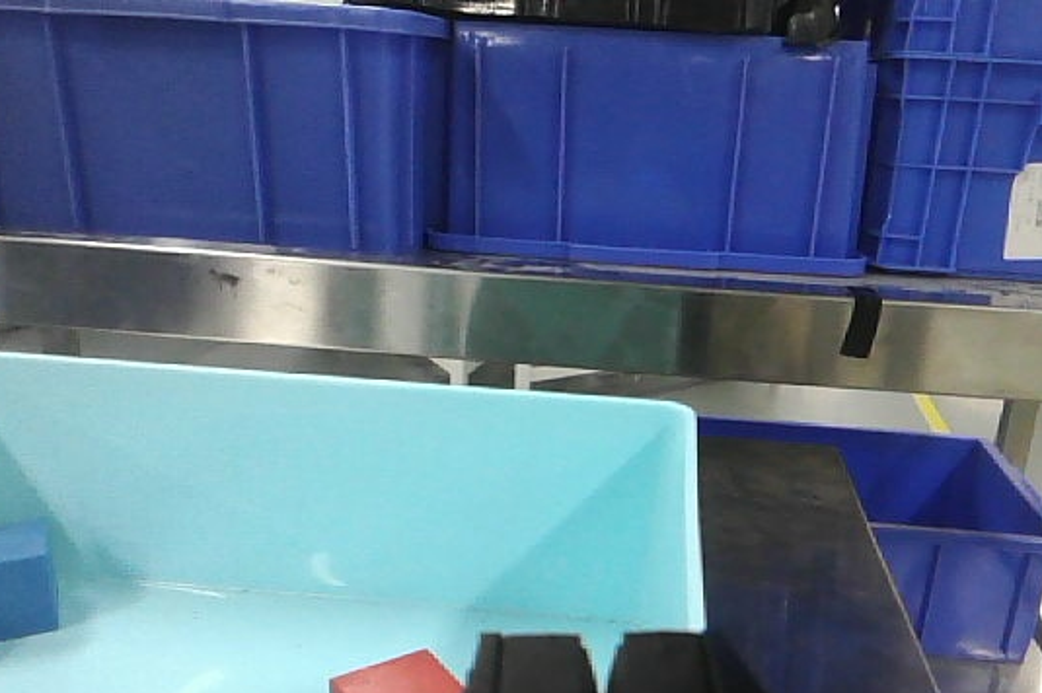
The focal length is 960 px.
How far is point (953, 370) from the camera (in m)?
0.595
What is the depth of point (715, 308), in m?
0.597
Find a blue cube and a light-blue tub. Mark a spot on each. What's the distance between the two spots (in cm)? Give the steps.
Blue cube: pixel (16, 579), depth ≈ 37.5 cm
Light-blue tub: pixel (267, 534), depth ≈ 41.8 cm
Offset in the image plane ≈ 8.3 cm
Depth offset = 41.8 - 37.5 = 4.3 cm
Total distance = √(offset in the image plane² + depth offset²) = √(8.3² + 4.3²) = 9.3 cm
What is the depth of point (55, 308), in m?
0.640
